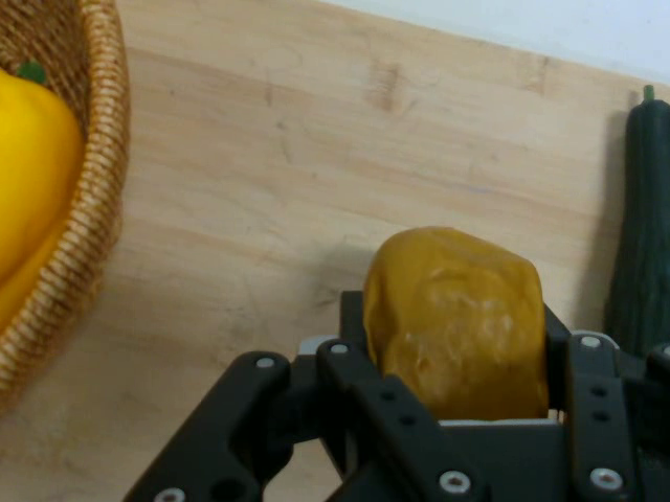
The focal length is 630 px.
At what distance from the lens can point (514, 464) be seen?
106 millimetres

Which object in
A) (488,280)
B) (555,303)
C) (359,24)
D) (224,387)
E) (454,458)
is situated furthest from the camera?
(359,24)

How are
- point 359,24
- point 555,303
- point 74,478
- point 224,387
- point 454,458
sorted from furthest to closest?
point 359,24 → point 555,303 → point 74,478 → point 224,387 → point 454,458

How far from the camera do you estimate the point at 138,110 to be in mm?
265

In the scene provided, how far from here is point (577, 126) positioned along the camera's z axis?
0.889ft

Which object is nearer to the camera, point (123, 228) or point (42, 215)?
point (42, 215)

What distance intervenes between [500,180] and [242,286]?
0.374ft

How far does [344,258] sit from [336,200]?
25mm

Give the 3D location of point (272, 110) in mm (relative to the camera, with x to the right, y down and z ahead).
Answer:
(-27, -59, 267)

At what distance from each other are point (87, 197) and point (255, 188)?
9.0 centimetres

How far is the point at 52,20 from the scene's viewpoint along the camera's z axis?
0.829ft

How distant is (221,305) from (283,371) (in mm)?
109

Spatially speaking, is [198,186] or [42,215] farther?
[198,186]

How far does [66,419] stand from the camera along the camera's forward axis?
22.8 centimetres

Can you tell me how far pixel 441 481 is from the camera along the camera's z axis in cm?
9.2

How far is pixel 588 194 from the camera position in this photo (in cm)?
26.2

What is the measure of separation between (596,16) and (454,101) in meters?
0.085

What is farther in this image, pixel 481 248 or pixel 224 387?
pixel 481 248

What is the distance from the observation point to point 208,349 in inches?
9.33

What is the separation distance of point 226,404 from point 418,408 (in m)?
0.038

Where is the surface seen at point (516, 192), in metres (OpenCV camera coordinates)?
(0.074, -0.024, 0.261)

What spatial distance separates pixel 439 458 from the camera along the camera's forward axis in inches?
3.82

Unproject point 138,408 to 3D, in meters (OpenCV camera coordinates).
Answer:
(-0.071, 0.057, 0.230)
